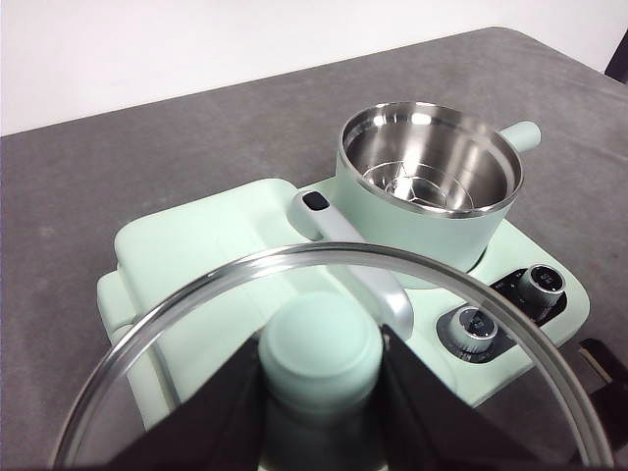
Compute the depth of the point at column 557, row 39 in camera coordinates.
1170 millimeters
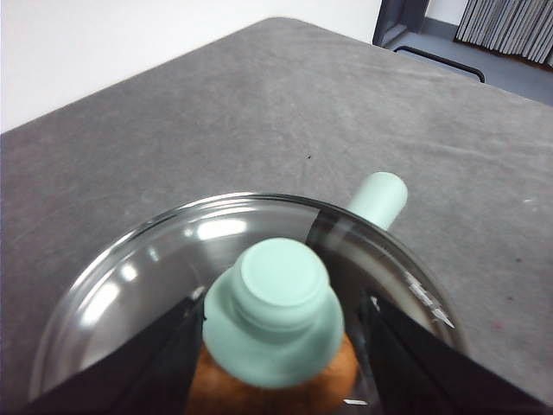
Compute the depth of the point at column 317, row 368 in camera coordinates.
126 millimeters
